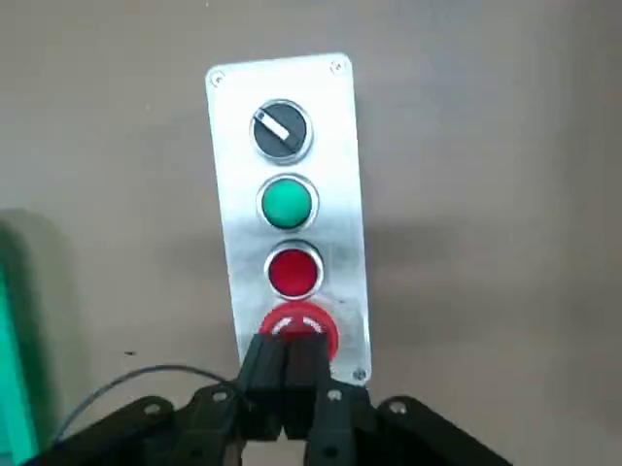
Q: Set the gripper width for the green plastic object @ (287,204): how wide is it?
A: 2.2 centimetres
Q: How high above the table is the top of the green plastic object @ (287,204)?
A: 7.8 centimetres
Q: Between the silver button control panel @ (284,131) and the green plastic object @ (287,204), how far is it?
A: 3.3 centimetres
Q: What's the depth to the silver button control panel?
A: 16.8 centimetres
